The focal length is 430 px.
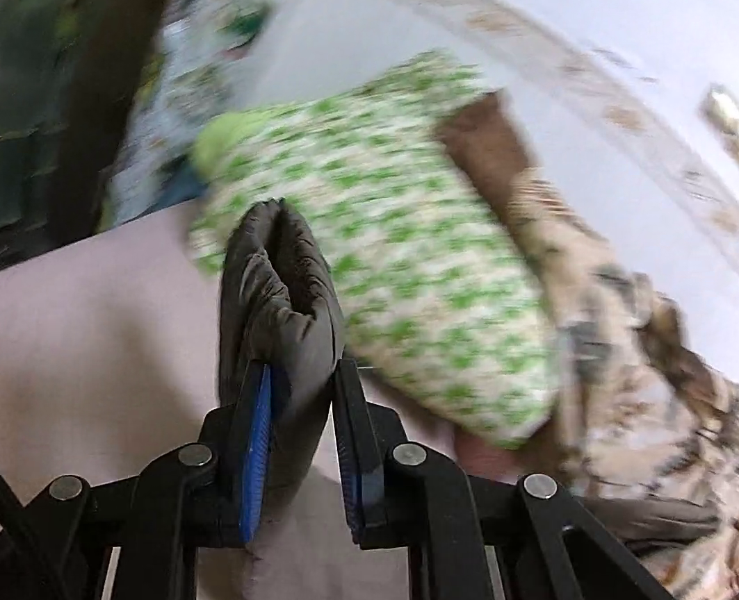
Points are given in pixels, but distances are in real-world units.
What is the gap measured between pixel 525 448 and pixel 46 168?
0.922 meters

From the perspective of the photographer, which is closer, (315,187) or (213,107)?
(315,187)

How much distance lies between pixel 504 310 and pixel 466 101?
1.037 feet

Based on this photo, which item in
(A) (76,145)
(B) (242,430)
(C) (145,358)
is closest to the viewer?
(B) (242,430)

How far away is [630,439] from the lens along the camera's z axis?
51.4cm

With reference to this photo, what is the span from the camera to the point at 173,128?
632mm

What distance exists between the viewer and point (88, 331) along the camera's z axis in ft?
1.275

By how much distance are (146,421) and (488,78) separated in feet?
2.331

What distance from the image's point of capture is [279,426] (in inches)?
4.64

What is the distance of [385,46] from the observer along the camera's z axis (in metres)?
0.673

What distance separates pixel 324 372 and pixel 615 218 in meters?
0.728

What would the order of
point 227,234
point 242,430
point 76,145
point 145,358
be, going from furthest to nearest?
point 76,145, point 227,234, point 145,358, point 242,430

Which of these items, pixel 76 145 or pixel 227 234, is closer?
pixel 227 234

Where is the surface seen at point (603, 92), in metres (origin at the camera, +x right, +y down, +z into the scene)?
(0.417, -0.338, 0.597)

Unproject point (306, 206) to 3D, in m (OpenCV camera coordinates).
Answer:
(-0.068, -0.102, 0.458)

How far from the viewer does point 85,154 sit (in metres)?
0.644

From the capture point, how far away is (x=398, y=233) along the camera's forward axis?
0.458 m

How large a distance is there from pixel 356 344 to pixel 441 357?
0.092 m

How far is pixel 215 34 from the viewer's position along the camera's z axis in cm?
55.0

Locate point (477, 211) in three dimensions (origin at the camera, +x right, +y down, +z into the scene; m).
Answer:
(0.135, -0.106, 0.509)

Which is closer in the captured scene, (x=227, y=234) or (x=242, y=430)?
(x=242, y=430)

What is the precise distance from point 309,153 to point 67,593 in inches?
19.63

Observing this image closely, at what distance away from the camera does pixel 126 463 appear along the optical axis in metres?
0.320
